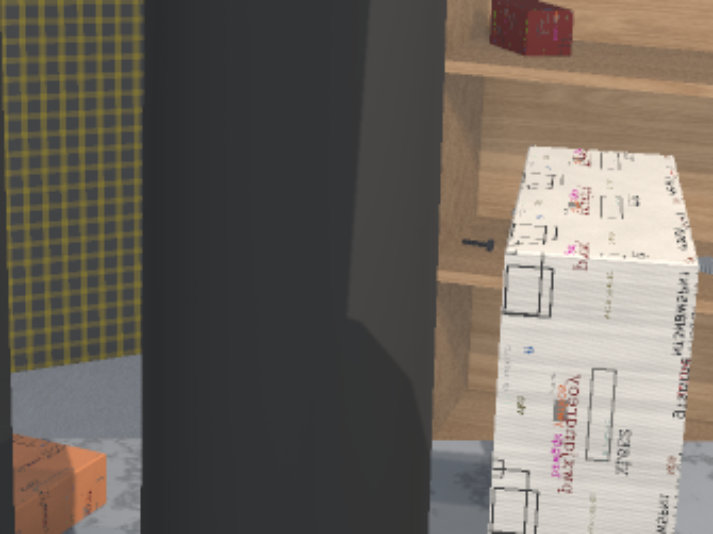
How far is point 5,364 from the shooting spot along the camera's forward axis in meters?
0.535

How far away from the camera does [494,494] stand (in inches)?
19.27

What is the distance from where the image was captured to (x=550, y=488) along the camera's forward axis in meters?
0.486

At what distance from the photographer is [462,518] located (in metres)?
0.780

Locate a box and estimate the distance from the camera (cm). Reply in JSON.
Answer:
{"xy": [584, 492], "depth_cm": 48.4}

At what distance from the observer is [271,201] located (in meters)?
0.222

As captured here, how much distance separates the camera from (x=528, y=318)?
47.0 cm
